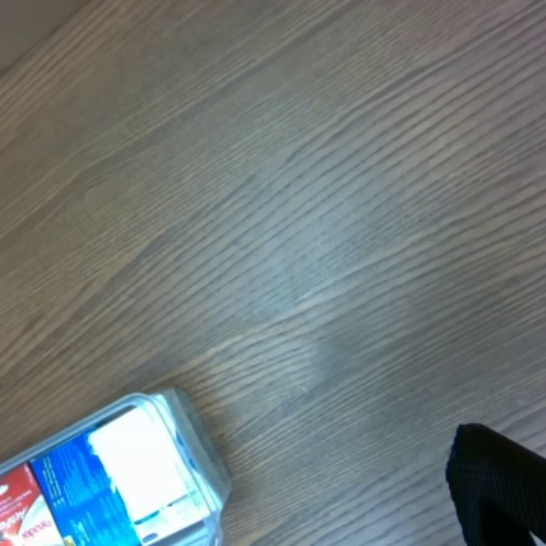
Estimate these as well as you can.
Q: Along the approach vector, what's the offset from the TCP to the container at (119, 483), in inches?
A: Approximately 10 in.
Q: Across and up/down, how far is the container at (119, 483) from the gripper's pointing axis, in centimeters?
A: 8 cm left / 28 cm down.
